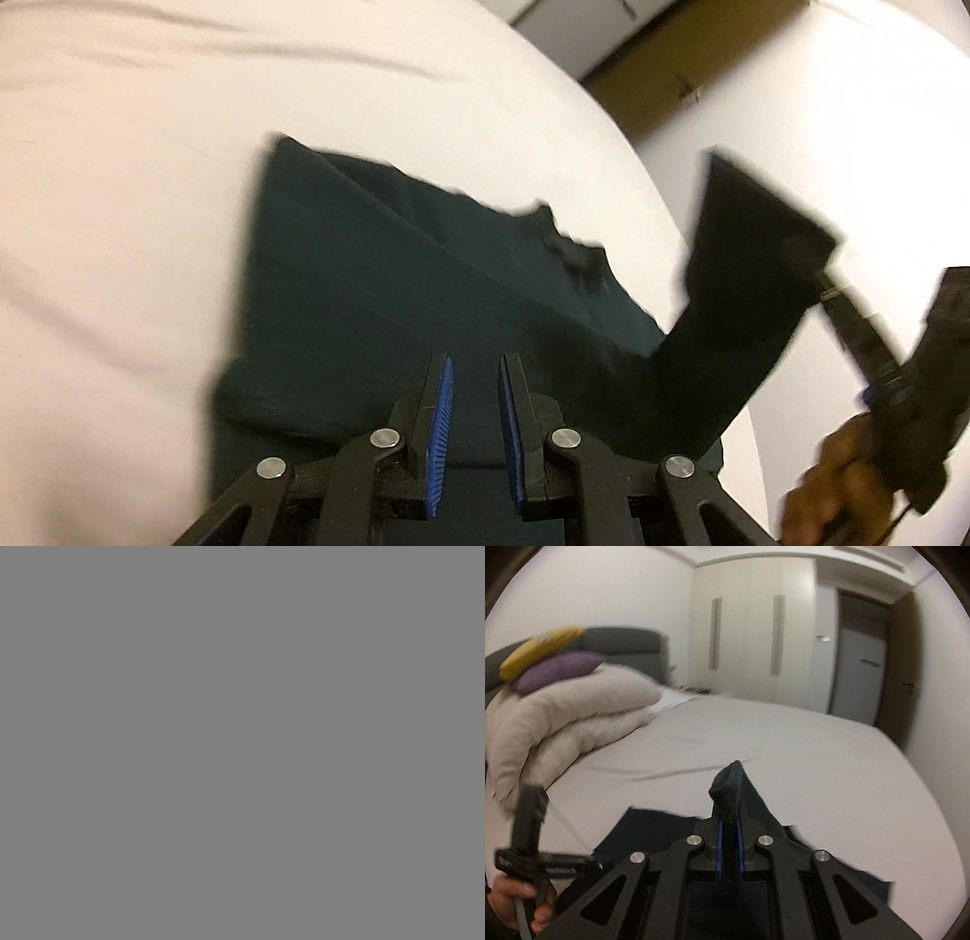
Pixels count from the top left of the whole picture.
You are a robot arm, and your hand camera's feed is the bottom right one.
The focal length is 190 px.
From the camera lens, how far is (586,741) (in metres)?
0.51

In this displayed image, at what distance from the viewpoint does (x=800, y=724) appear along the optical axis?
0.89 m

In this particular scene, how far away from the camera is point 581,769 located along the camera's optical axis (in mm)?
467

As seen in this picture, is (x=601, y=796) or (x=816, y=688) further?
(x=816, y=688)

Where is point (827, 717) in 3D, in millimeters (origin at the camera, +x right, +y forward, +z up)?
(661, 1091, 245)

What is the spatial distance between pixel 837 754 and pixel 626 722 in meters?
0.85

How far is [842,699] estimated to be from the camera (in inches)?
92.97

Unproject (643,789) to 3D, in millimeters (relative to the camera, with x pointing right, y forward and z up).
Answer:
(-205, 416, -86)

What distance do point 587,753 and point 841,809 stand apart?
2.713ft

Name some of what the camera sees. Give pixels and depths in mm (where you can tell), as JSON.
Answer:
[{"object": "cuff", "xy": [727, 785]}, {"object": "purple pillow", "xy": [557, 670]}, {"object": "folded beige duvet", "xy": [560, 724]}, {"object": "yellow pillow", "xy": [536, 649]}, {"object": "door", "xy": [860, 667], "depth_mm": 2113}, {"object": "grey headboard", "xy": [627, 646], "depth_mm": 1188}]

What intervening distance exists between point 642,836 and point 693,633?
2.46 m

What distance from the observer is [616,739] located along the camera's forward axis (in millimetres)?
653

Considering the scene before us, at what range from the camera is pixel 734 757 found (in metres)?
0.57

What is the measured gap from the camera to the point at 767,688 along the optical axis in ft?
6.66

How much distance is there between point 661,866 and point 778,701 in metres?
2.19

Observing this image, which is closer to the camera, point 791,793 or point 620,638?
point 791,793

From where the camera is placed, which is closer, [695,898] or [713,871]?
[713,871]

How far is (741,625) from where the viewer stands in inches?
69.82
